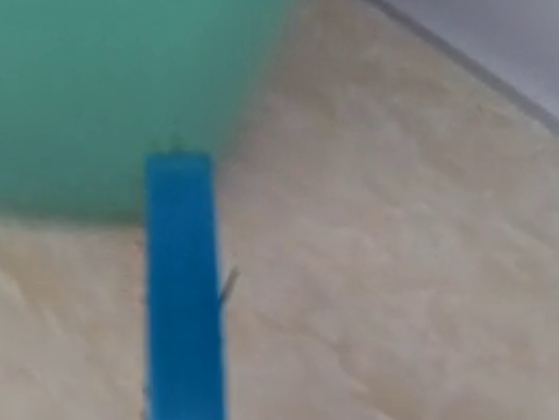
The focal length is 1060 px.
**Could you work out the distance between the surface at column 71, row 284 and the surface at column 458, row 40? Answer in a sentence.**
The straight-line distance between the surface at column 71, row 284 and the surface at column 458, row 40 is 0.285 metres.

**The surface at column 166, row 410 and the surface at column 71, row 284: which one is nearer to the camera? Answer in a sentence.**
In the depth comparison of the surface at column 166, row 410 and the surface at column 71, row 284, the closer one is the surface at column 166, row 410.

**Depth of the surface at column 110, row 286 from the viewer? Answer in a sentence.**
In this image, the depth of the surface at column 110, row 286 is roughly 0.382 metres.

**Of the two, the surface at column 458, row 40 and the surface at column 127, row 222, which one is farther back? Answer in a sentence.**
Between the surface at column 458, row 40 and the surface at column 127, row 222, the one lying at greater depth is the surface at column 458, row 40.

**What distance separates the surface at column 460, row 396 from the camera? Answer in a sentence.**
The distance between the camera and the surface at column 460, row 396 comes out to 0.401 metres.

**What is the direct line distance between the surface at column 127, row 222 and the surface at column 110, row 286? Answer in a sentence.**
The vector from the surface at column 127, row 222 to the surface at column 110, row 286 has a length of 0.029 metres.

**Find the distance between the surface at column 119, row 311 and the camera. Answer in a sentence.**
Judging by eye, the surface at column 119, row 311 is 0.376 metres from the camera.

